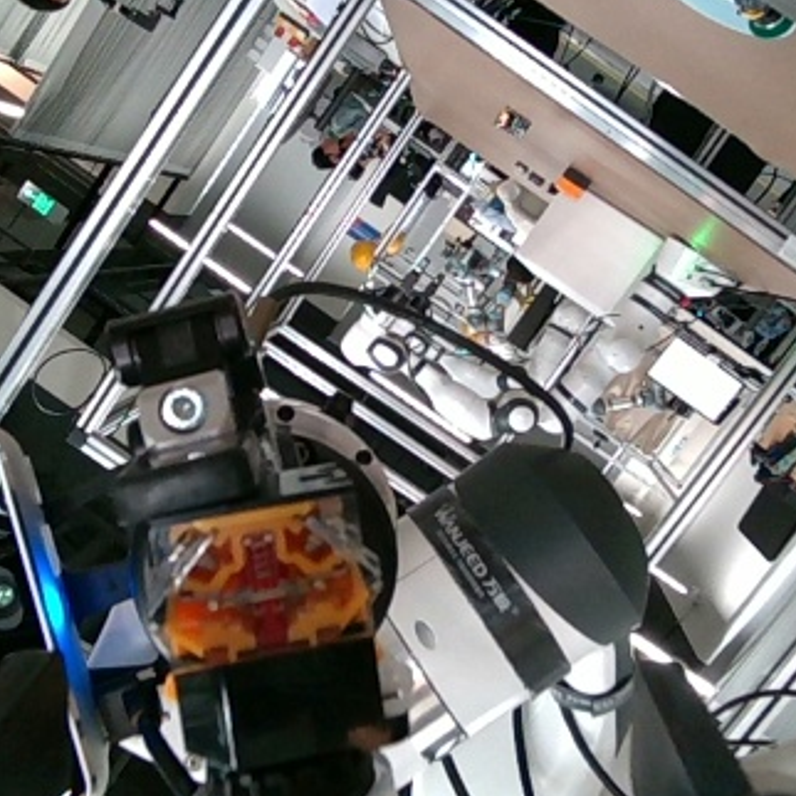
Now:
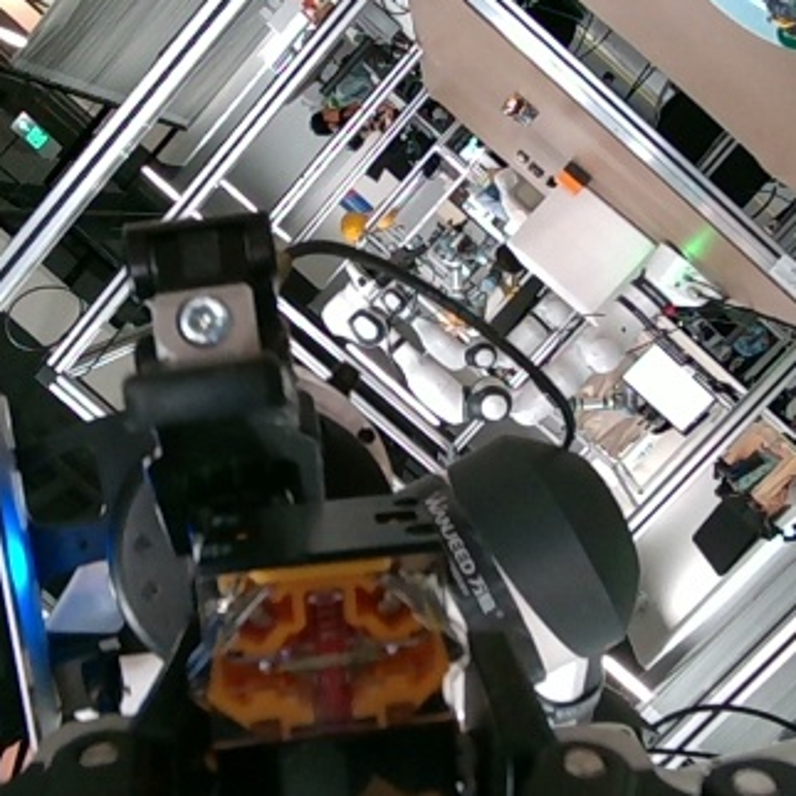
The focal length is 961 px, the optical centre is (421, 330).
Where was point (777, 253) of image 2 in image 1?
[783, 234]
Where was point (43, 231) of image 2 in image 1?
[60, 295]
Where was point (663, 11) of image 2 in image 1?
[638, 13]
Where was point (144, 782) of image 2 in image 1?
on the gripper
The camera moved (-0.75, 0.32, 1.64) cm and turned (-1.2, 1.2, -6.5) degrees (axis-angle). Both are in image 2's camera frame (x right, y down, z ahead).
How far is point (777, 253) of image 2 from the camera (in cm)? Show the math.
Match in image 1: (783, 234)
Lens distortion: small
Without the rotation = (783, 234) rotated by (1.2, -1.2, 6.5) degrees = (770, 255)
Shift in x = 770 - 777 = -7 px, too small to triangulate
Depth by eye ≈ 200.1 cm
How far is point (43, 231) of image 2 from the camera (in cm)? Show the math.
Match in image 1: (60, 295)
Lens distortion: small
Without the rotation = (60, 295) rotated by (1.2, -1.2, 6.5) degrees = (44, 232)
Shift in x = 44 - 43 = 1 px, too small to triangulate
Depth by eye ≈ 143.4 cm
